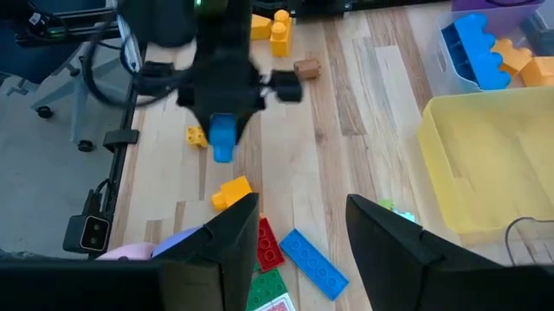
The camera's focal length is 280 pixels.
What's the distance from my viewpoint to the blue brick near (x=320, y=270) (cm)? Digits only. 36.1
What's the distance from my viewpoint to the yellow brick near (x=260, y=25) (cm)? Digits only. 54.5
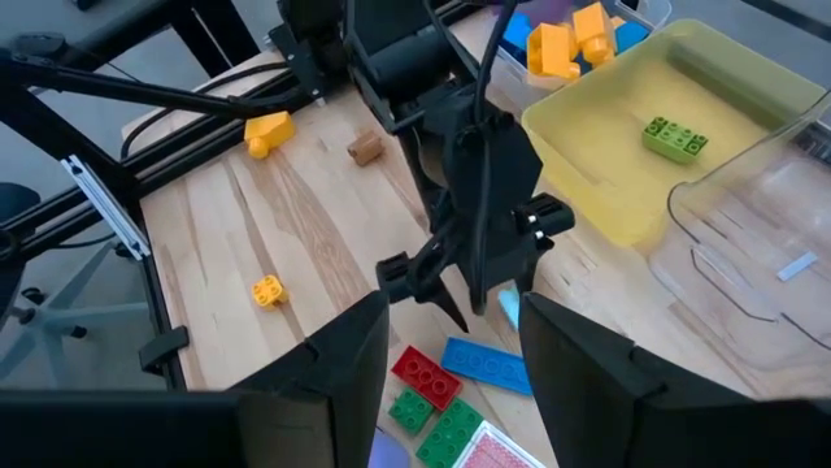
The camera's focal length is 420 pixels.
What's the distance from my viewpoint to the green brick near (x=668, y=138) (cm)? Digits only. 48.1
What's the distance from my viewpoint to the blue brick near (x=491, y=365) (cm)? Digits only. 40.8
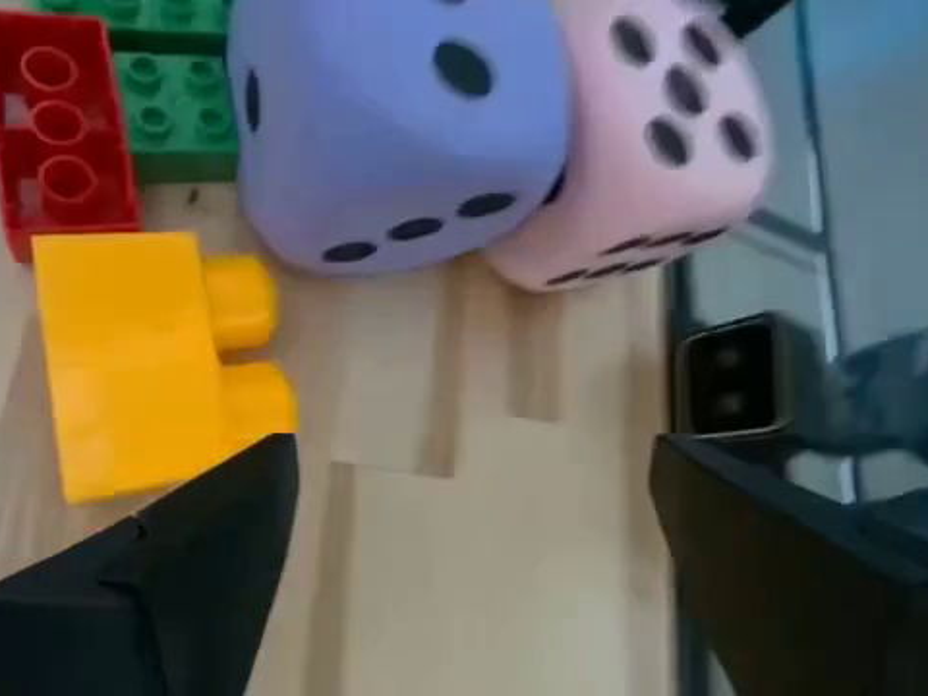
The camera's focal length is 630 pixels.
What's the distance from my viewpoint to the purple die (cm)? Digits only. 14.9
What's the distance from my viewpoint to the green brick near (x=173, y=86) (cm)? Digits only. 18.5
